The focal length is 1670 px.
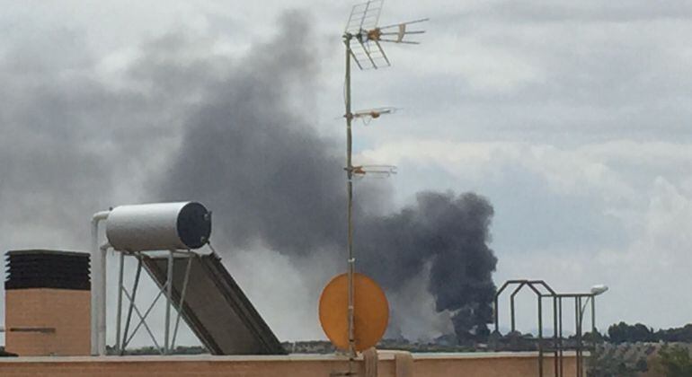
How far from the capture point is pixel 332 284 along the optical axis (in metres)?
24.8

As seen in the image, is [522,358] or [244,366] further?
[522,358]

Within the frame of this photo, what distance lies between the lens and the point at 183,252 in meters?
27.6

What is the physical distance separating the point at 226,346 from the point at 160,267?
176 centimetres

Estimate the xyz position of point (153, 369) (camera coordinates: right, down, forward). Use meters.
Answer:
(-2.82, 2.65, 24.47)

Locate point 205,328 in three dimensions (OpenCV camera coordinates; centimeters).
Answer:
(-235, 234, 2794)

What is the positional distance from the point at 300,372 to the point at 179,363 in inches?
69.8

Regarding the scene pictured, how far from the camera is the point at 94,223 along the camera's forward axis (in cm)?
2988

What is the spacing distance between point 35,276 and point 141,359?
9453 millimetres

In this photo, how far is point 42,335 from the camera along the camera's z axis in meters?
33.1

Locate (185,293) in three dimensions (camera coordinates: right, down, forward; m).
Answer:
(-2.67, 1.76, 27.77)

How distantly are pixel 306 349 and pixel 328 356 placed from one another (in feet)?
33.0

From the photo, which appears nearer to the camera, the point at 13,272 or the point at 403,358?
the point at 403,358

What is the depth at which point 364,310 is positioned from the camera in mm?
24750

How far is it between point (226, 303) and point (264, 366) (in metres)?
3.64

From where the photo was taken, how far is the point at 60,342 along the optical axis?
33219 millimetres

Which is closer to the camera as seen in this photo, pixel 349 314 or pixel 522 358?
pixel 349 314

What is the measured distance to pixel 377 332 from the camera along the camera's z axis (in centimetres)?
2466

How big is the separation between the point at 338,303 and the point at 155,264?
4.70 meters

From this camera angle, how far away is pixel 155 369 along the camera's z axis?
80.2 feet

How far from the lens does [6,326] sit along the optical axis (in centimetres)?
3350
